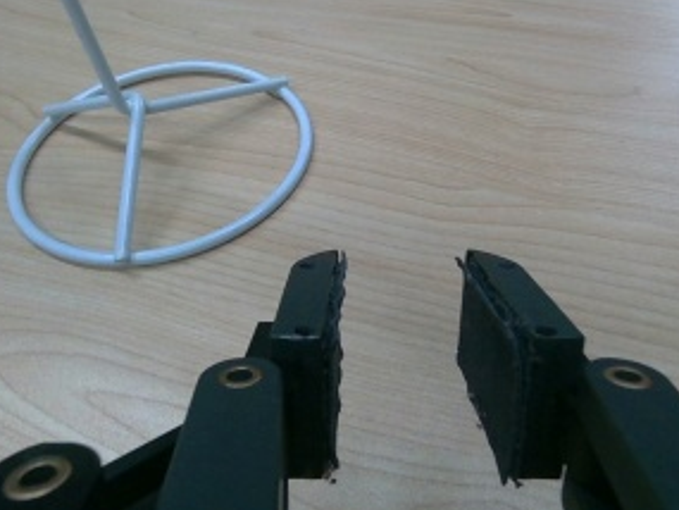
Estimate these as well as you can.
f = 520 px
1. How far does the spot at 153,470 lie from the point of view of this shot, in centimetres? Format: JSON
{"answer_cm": 6.8}
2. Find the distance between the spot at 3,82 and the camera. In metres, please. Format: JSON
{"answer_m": 0.291}
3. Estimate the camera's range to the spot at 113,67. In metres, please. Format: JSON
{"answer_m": 0.293}
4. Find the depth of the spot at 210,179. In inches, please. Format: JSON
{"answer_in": 9.0}
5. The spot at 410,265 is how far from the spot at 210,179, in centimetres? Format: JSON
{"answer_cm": 9.8}
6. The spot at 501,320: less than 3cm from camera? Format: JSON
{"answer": false}
